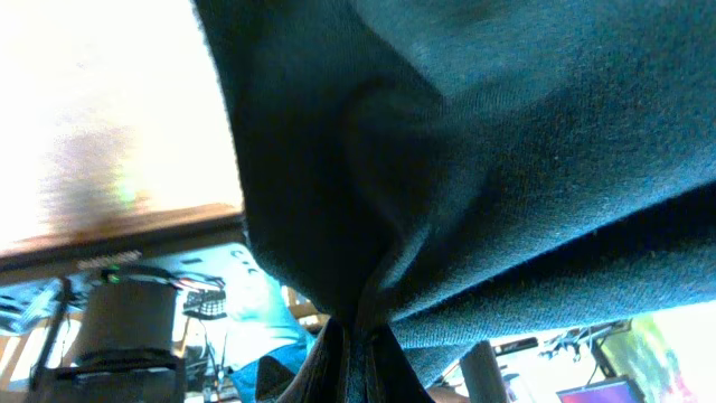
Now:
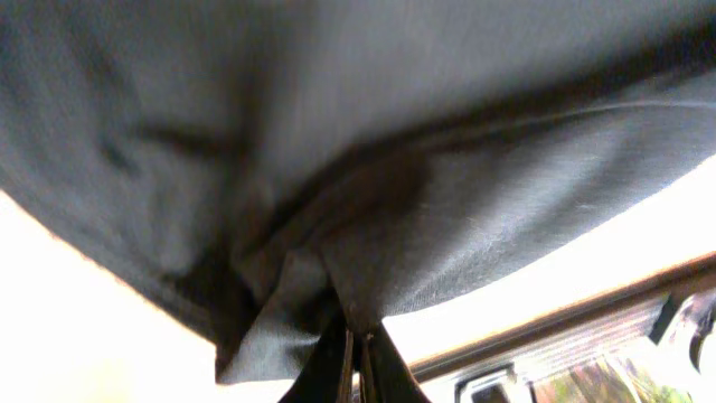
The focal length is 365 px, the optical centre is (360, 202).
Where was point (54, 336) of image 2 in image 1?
[25, 108]
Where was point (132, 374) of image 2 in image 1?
[110, 158]
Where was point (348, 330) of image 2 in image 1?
on the gripper
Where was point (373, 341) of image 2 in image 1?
on the gripper
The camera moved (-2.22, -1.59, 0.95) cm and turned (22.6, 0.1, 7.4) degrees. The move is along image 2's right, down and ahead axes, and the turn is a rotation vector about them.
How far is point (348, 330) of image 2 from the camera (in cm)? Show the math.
Same point in image 1: it moves with the camera, so can't triangulate
Depth by eye ≈ 8.3 cm
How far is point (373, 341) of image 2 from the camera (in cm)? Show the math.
Same point in image 1: it moves with the camera, so can't triangulate
Depth by eye ≈ 7.5 cm
